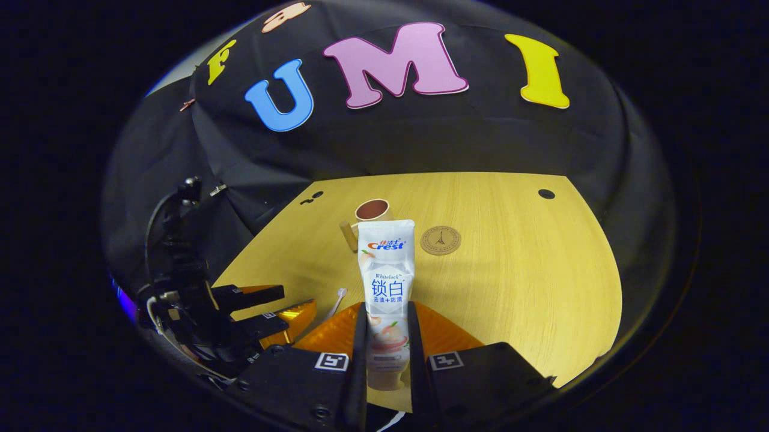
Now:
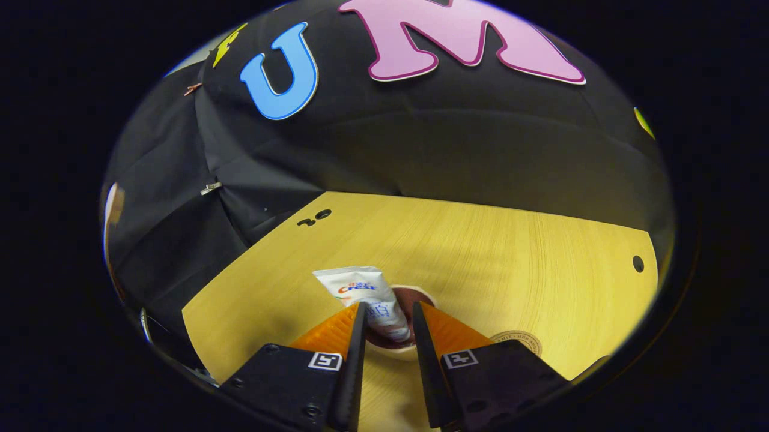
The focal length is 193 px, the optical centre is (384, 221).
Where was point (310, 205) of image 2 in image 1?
[305, 192]
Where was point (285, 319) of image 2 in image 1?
[310, 250]
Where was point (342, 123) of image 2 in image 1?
[329, 133]
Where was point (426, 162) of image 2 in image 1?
[382, 152]
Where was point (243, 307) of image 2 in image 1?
[274, 257]
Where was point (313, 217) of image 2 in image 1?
[311, 197]
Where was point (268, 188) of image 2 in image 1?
[268, 183]
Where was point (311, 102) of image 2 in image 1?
[308, 120]
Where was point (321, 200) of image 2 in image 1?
[312, 187]
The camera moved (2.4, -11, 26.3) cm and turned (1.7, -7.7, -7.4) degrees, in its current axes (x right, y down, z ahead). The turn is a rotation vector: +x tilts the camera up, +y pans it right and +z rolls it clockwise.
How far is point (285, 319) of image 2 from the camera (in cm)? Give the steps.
Same point in image 1: (310, 250)
Lens distortion: too large to triangulate
Depth ≈ 26.3 cm
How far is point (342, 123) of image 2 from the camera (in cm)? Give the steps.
Same point in image 1: (329, 133)
Lens distortion: too large to triangulate
Depth ≈ 37.7 cm
